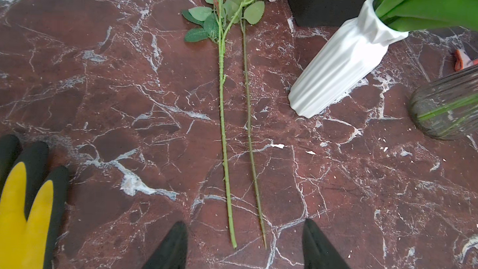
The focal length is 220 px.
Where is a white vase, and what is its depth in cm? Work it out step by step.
Location: (354, 50)
Edge pixels: (326, 43), (361, 79)
Size in the image = sqrt((361 - 326)^2 + (79 - 43)^2) = 50 px
Real size ≈ 5.8 cm
Depth = focal length * real size / size in the image = 220 * 5.8 / 50 = 25.5 cm
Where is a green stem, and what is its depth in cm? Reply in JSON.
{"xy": [254, 174], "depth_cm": 30.5}
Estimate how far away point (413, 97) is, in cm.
43.0
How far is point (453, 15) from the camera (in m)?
0.151
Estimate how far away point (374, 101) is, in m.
0.423
